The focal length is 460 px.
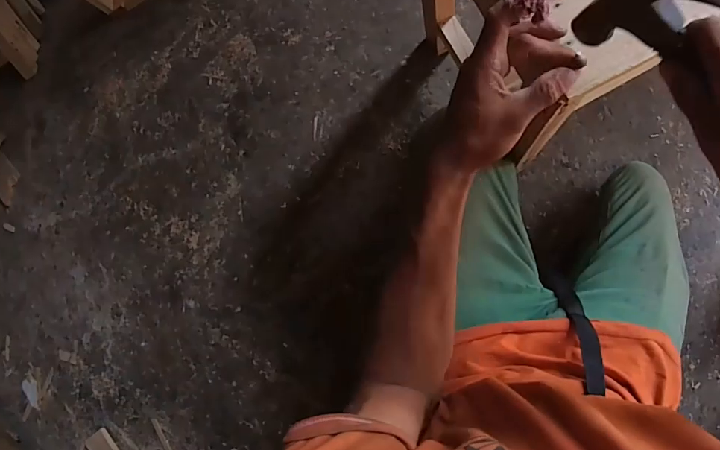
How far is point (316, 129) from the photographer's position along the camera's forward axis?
85.6 centimetres

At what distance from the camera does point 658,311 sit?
468 mm

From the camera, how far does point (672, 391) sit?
1.445ft

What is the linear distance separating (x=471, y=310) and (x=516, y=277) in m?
0.073

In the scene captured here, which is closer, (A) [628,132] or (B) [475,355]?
(B) [475,355]

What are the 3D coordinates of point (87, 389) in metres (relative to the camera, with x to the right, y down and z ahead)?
(-0.717, 0.437, 0.973)

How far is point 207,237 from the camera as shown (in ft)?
2.933

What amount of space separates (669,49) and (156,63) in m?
1.047

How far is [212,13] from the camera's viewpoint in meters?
0.941

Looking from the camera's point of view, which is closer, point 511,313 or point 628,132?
point 511,313

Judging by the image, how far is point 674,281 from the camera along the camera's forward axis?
0.494 metres

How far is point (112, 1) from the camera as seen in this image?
988 mm

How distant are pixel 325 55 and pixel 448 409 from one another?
696mm

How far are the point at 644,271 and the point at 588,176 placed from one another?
10.87 inches

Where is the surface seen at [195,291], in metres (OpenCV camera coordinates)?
(-0.339, 0.141, 0.891)

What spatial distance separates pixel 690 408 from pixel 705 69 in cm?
80.1

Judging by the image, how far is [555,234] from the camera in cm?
74.8

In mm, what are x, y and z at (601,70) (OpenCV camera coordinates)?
(194, -124, 320)

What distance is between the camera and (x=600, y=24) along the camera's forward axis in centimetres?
24.9

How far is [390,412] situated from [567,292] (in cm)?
29.4
